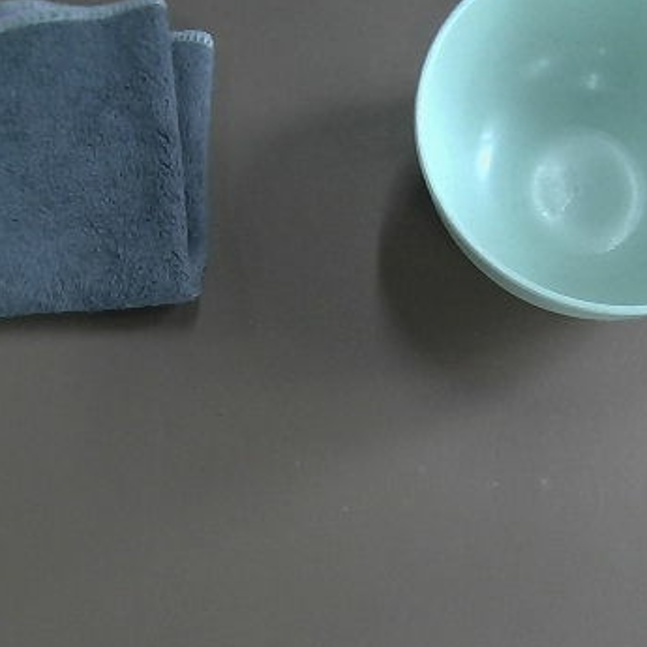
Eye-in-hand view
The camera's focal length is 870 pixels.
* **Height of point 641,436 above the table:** 0 centimetres
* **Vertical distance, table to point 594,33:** 3 centimetres
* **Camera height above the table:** 32 centimetres
